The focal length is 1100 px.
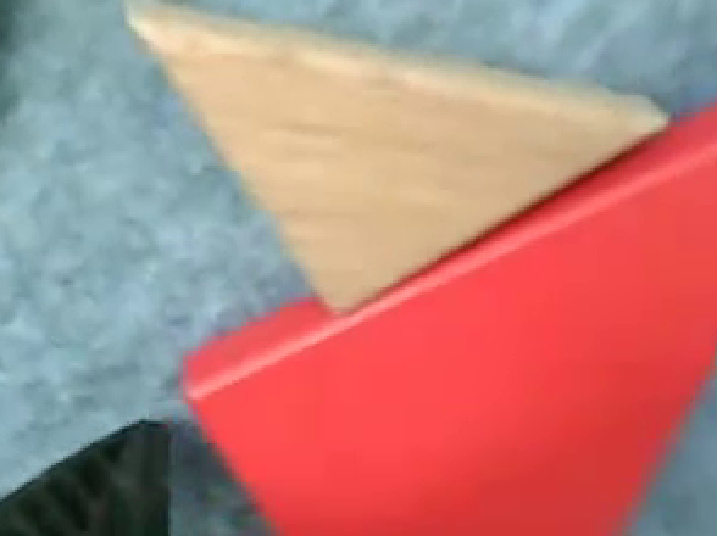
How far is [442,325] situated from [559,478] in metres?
0.023

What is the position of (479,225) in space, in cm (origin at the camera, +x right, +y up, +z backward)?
(1.1, 0.4, -10.4)

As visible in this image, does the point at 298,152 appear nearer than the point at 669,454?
Yes

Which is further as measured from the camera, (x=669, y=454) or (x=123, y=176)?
(x=669, y=454)

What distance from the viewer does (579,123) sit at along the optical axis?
0.100 meters

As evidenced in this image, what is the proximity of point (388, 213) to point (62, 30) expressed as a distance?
0.035 meters

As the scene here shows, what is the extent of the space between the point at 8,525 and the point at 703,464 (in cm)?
7.9

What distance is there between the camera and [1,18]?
98 mm

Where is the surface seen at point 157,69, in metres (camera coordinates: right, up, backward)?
(-0.019, 0.019, -0.103)

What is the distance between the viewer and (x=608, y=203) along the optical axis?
10.4 cm

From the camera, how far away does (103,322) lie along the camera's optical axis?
11.4 centimetres

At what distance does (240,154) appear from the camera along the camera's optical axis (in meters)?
0.098

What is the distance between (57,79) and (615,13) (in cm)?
5.3

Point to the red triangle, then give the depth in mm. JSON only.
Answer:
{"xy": [501, 432], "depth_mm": 115}

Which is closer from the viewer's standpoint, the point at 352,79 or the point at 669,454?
the point at 352,79

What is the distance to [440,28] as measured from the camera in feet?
0.343

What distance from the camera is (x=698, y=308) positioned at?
110 millimetres

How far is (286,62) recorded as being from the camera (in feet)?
0.311
